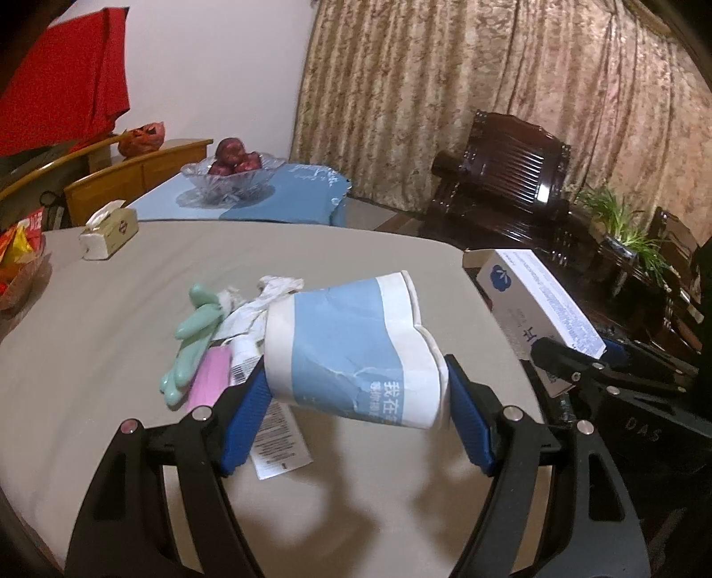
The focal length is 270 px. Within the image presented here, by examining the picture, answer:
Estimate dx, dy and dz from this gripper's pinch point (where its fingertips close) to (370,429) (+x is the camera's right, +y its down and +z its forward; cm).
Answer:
(1.0, 8.5, 8.7)

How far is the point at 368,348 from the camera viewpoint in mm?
109

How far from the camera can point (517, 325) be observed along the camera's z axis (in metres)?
0.154

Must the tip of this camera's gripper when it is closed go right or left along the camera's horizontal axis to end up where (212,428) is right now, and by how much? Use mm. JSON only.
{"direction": "left", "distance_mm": 43}

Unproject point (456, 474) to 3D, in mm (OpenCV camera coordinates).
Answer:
(84, 156, 185)

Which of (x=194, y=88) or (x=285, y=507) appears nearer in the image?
(x=285, y=507)

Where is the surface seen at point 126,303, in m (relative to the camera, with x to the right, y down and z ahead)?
(-0.319, 0.015, 0.275)

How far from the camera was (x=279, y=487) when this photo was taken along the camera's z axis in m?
0.162

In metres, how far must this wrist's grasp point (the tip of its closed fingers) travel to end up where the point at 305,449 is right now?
0.118

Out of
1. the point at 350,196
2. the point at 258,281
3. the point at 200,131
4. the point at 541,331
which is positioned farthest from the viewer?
the point at 350,196

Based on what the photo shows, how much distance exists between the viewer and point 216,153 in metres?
0.529

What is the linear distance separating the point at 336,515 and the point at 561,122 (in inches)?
88.87

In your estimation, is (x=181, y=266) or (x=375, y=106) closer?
(x=181, y=266)

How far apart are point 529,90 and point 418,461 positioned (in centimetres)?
215.6

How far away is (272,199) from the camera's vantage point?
2.024 feet

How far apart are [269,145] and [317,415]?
94.52 inches

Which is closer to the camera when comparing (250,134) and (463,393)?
(463,393)

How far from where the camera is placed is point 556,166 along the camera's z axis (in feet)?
4.219

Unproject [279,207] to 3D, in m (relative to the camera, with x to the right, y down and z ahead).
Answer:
(-0.178, -0.188, 0.575)

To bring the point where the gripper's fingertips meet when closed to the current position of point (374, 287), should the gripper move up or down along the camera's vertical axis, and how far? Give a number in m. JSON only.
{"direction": "up", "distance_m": 0.037}

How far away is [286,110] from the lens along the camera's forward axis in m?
1.991

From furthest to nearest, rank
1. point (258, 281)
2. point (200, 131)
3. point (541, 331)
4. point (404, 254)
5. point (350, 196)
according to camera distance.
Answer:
point (350, 196), point (200, 131), point (404, 254), point (258, 281), point (541, 331)

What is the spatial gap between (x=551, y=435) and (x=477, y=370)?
0.788ft

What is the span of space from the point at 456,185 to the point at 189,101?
1699mm

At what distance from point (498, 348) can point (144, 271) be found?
52.9 cm

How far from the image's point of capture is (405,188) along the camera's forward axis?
6.912 ft

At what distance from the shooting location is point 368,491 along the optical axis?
0.171m
